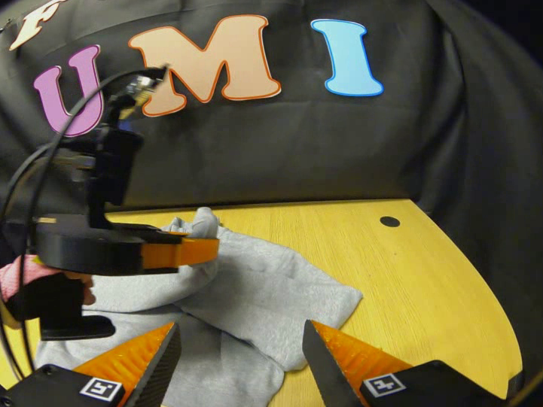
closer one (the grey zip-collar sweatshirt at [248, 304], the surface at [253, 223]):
the grey zip-collar sweatshirt at [248, 304]
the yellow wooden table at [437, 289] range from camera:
34.9 cm
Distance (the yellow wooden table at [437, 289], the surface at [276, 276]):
31.5 cm
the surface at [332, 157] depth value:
64.2 cm
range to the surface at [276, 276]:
37.3 cm
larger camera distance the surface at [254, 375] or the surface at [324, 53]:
the surface at [324, 53]
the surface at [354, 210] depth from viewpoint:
64.3 cm
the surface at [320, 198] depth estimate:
69.1 cm
